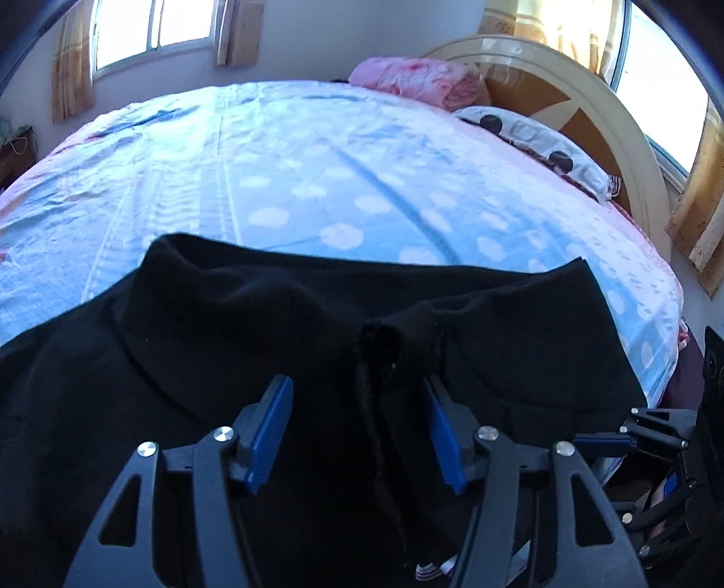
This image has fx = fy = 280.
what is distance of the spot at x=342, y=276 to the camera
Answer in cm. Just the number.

15.3

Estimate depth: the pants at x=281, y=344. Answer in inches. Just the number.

4.5

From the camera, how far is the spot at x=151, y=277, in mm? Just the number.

107

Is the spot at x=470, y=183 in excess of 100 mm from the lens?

yes

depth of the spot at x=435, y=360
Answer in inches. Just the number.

4.4

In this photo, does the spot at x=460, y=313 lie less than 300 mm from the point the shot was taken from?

yes

